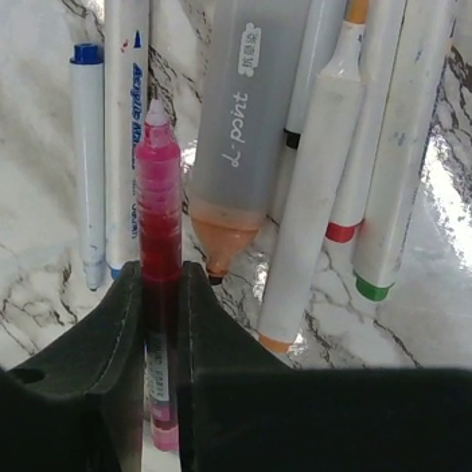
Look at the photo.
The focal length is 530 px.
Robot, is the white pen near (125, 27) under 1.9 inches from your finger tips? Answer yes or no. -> No
